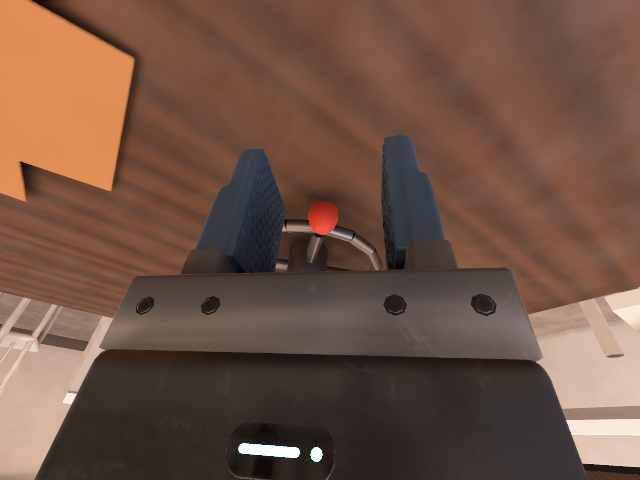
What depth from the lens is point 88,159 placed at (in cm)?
23.4

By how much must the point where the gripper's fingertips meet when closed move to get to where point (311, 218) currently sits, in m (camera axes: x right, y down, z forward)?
(-0.011, 0.010, 0.111)

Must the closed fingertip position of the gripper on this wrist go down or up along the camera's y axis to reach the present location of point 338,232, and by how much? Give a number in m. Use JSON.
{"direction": "down", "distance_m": 0.021}

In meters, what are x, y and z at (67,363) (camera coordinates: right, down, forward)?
(-3.100, 1.516, 3.530)

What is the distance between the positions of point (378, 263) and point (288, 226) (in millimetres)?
101

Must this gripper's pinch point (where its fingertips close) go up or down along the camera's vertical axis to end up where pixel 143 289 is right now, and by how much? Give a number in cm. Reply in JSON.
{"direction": "down", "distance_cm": 4.1}

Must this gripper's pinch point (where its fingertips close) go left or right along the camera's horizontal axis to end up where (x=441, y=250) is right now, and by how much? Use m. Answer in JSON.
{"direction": "right", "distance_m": 0.028}

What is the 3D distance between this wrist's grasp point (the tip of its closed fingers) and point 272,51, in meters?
0.096

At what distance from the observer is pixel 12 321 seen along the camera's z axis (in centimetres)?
172.1

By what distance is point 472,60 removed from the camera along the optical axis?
0.541ft

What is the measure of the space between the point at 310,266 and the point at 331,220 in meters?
0.072

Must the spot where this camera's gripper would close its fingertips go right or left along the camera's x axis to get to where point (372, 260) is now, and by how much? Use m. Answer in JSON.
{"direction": "right", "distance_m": 0.048}

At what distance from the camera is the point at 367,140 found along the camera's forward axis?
0.694 ft

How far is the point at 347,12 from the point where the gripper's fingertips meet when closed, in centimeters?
9.5

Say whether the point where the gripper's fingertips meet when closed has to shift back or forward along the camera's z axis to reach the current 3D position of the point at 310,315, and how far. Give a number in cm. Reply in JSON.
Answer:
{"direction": "back", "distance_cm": 6.5}

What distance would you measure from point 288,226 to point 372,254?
0.086 metres

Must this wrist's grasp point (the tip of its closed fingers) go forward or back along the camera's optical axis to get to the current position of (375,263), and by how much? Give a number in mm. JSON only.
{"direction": "forward", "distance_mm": 158}

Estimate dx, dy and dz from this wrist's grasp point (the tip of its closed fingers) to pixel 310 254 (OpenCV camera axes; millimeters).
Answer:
(-13, 42, 152)

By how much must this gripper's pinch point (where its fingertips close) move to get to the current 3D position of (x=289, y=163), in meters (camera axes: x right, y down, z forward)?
(-0.028, -0.034, 0.105)

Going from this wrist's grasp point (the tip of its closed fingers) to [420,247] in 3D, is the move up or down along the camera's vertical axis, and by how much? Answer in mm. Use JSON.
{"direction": "down", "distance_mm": 30}
